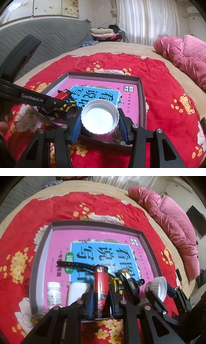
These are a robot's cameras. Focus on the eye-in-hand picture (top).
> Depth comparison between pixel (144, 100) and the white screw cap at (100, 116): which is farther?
Pixel (144, 100), by depth.
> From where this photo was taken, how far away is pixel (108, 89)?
Approximately 26.6 cm.
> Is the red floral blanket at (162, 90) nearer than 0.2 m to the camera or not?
no
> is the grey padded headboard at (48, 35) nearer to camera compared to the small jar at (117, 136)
no
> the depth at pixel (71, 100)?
The camera is 19.2 cm from pixel (71, 100).
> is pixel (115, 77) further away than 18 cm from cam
yes
